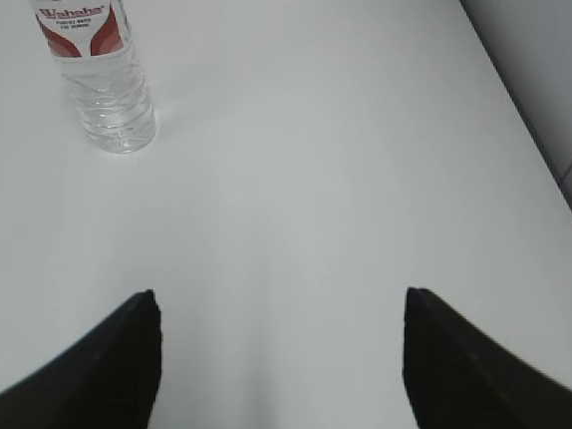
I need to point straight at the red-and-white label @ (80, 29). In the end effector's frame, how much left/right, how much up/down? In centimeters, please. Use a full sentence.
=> Aligning the claw with the red-and-white label @ (80, 29) in the gripper's own frame takes 13.4 centimeters to the left and 5.2 centimeters up.
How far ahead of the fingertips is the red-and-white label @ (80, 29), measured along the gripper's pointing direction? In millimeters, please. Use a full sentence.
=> Counting only the direction the gripper points, the red-and-white label @ (80, 29) is ahead of the jaw tips by 273 millimeters.
